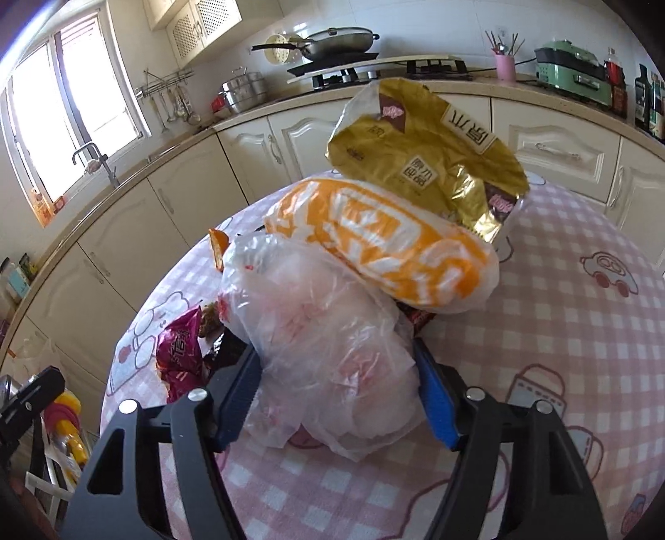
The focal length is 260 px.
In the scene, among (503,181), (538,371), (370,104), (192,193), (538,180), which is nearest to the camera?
(538,371)

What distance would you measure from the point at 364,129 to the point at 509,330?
15.9cm

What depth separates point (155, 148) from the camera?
119.9 centimetres

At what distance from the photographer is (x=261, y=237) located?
12.6 cm

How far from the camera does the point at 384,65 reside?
0.71 meters

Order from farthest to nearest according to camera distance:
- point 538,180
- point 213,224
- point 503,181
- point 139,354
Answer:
point 213,224
point 538,180
point 139,354
point 503,181

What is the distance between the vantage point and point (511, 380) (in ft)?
0.34

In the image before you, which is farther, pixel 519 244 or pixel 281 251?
pixel 519 244

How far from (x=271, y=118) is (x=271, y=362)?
101.5cm

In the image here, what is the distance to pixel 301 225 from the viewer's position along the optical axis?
0.13 meters

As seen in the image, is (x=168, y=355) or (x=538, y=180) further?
(x=538, y=180)

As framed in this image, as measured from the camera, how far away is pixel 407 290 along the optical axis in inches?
3.57

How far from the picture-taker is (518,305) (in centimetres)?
13.1

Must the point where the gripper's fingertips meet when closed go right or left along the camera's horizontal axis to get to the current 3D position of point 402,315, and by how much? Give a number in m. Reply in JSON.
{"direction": "right", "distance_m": 0.030}

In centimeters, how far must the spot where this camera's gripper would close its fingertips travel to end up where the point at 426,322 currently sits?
5.3

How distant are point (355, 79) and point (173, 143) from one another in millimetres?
1316

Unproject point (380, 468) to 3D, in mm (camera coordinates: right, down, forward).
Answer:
(21, 89, 94)

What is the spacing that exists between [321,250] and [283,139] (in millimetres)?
969

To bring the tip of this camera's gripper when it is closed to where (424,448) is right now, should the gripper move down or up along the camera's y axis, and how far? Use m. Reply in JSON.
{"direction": "down", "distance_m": 0.044}

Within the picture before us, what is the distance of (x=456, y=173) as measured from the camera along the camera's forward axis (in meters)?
0.14

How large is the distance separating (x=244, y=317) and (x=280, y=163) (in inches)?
41.68

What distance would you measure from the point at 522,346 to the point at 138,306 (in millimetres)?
1327

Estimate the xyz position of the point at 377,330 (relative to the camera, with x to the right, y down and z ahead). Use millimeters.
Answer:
(17, 21, 101)

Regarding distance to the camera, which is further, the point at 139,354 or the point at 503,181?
the point at 139,354

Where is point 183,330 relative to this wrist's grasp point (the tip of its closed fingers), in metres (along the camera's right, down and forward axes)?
(-0.097, -0.003, 0.010)

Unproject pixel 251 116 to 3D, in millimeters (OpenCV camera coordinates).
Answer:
(-347, -670, 869)

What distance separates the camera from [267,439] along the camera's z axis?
0.11 metres
